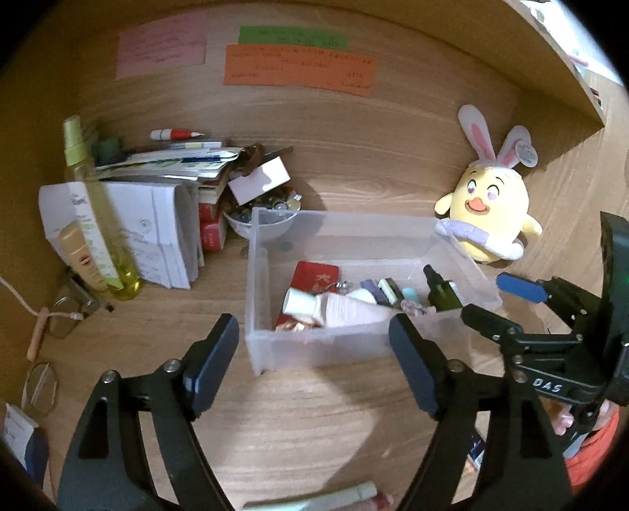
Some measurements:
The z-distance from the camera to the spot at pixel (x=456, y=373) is 6cm.
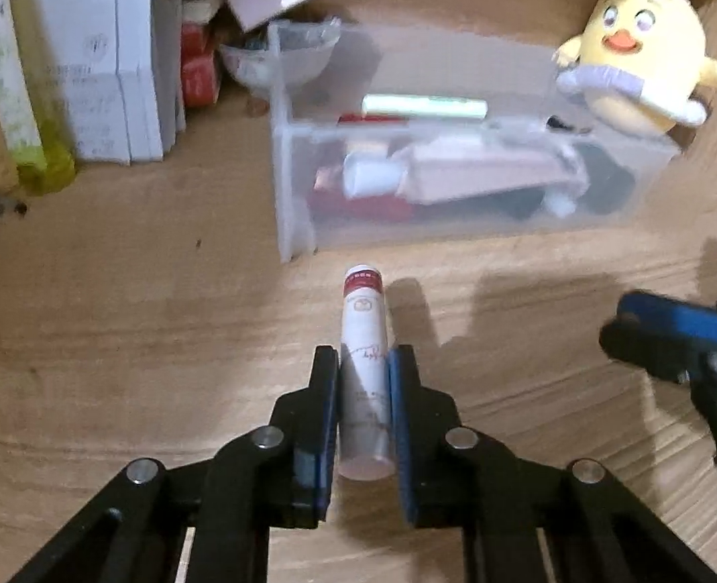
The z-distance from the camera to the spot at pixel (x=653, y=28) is 26cm.
